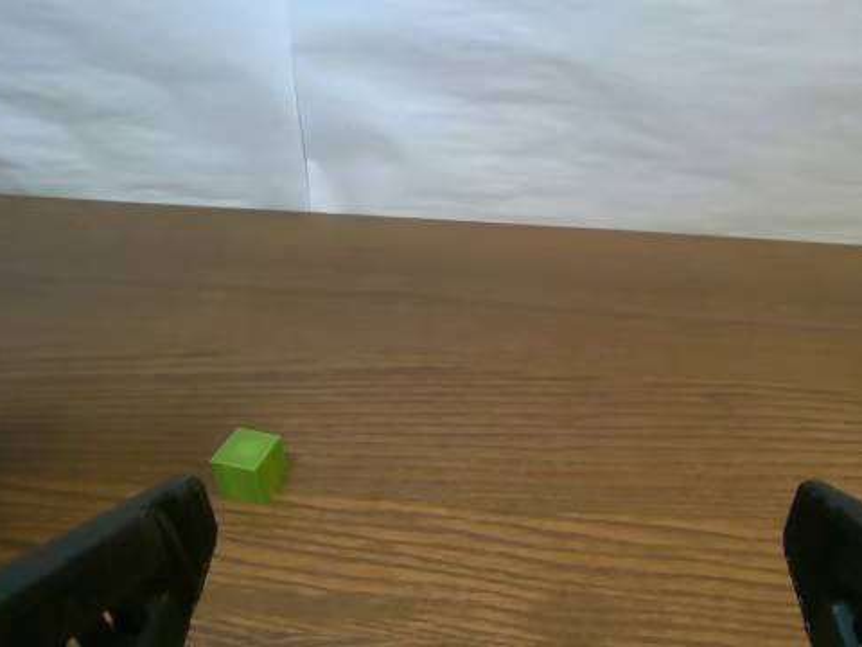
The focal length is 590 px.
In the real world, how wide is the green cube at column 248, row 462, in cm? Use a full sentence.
Edge to edge, the green cube at column 248, row 462 spans 3.8 cm.
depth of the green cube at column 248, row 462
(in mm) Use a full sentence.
From the lens, the green cube at column 248, row 462 is about 298 mm away.
